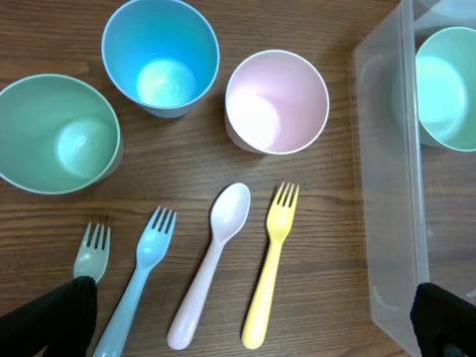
Panning a tight window horizontally from the blue cup @ <160, 43> toward the yellow fork @ <281, 213>: is that a pan to the left or right?
right
To put the yellow fork @ <281, 213> on the opposite side of the blue cup @ <160, 43> in the camera's view, should it be moved left or right?
left
